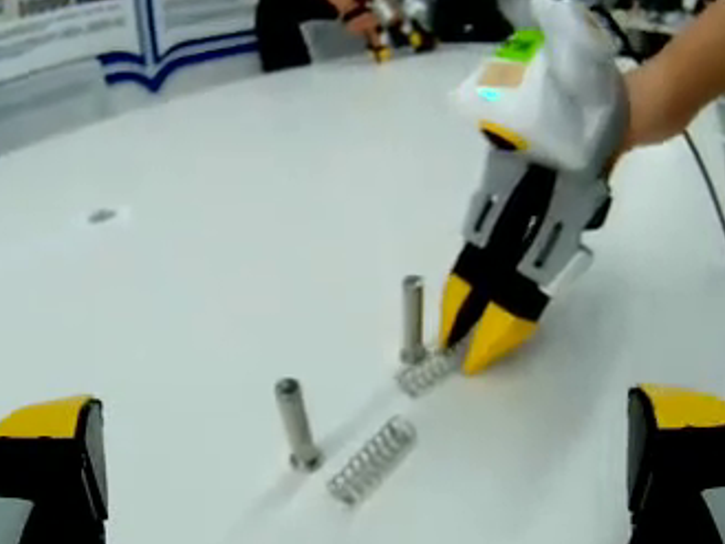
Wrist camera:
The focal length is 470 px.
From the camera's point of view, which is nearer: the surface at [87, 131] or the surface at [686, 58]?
the surface at [686, 58]

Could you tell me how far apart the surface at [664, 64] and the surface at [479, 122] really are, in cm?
12.4 cm

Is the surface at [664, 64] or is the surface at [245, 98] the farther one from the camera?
the surface at [245, 98]

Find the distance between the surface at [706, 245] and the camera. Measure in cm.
35.0 cm

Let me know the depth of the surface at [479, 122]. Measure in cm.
20.8 cm

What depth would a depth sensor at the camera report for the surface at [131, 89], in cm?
198.0 cm

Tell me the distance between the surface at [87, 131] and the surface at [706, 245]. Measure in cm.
108.8 cm

